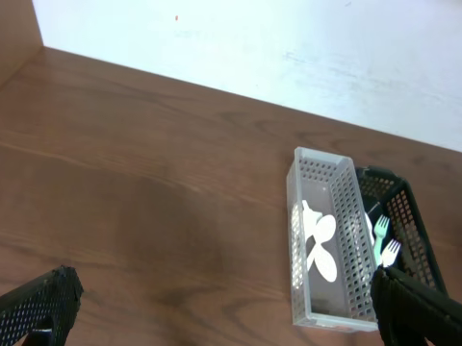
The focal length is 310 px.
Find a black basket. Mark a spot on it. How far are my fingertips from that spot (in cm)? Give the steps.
Where the fingertips would meet: at (219, 283), depth ≈ 9.5 cm
Black basket: at (386, 191), depth ≈ 68.6 cm
Ahead = object depth - fingertip depth = 68.6 - 9.5 = 59.1 cm
Right of the fingertips ≈ 36.2 cm
Down from the fingertips ≈ 0.7 cm
Straight-line distance = √(ahead² + right² + down²) = √(59.1² + 36.2² + 0.7²) = 69.3 cm
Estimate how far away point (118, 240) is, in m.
0.55
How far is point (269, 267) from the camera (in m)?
0.57
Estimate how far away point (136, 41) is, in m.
0.80
